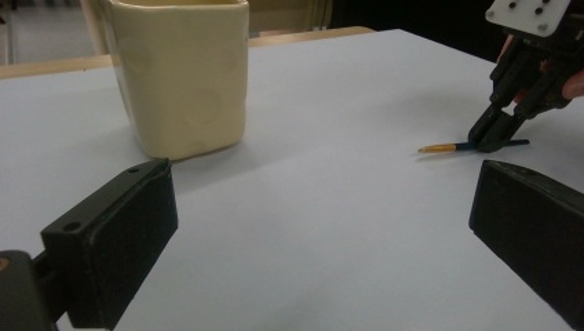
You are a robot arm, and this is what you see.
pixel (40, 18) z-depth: 2.583 meters
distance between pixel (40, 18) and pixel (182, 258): 3.475 meters
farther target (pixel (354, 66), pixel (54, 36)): pixel (54, 36)
